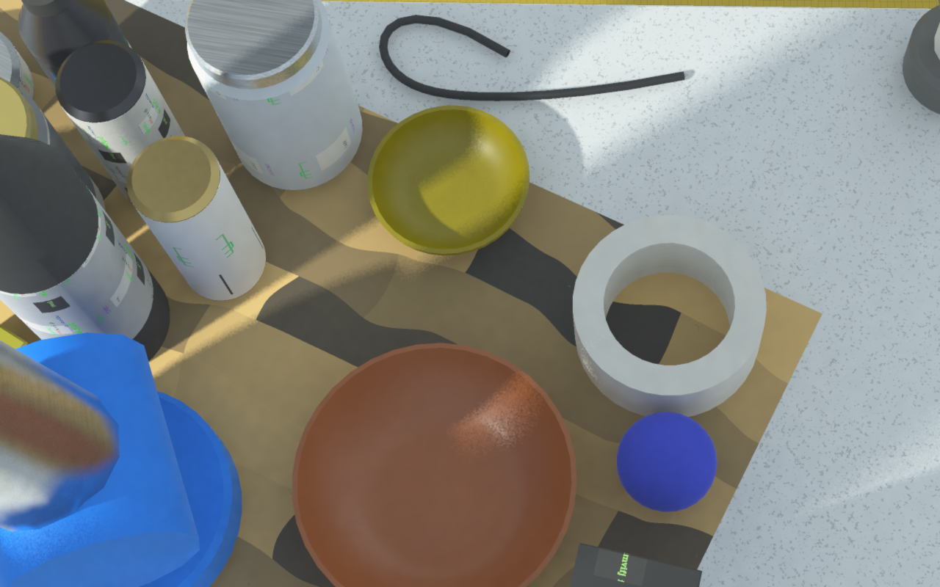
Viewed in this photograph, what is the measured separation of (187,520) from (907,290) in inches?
17.70

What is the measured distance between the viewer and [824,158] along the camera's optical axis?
1025 mm

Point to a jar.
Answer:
(277, 86)

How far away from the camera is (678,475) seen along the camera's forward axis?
90.8 centimetres

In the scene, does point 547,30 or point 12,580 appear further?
point 547,30

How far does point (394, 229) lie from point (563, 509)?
20.9 cm

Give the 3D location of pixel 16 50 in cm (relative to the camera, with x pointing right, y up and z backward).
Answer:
(-29.8, 16.0, -107.3)

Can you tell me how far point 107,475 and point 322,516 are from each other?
0.15m

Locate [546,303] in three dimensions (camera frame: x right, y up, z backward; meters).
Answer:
(0.047, -0.006, -1.007)

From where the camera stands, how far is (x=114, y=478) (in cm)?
84.1

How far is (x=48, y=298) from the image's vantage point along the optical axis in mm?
885

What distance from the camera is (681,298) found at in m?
1.00

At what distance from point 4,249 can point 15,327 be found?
212 millimetres

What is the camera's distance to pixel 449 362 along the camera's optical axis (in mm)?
969

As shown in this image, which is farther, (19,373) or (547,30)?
(547,30)

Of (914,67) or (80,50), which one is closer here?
(80,50)

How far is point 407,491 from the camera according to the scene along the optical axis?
969 mm

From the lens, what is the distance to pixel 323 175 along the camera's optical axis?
3.391 feet
